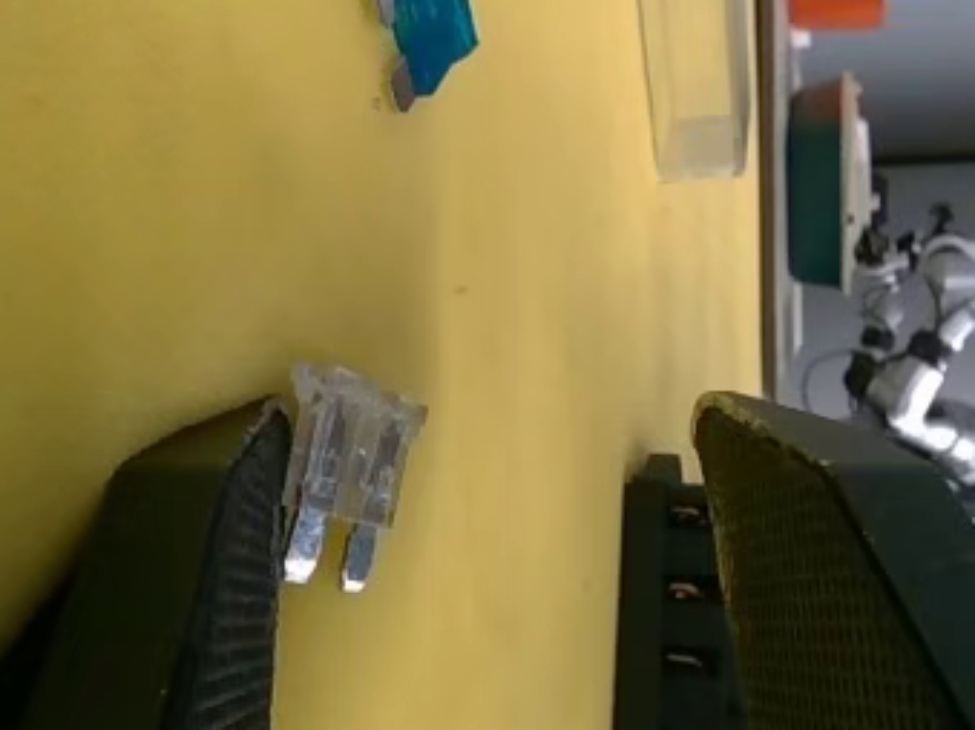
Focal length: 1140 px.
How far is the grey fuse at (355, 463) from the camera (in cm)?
10.6
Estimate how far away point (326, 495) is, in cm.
10.1
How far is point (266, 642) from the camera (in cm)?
8.5
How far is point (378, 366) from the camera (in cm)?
11.9
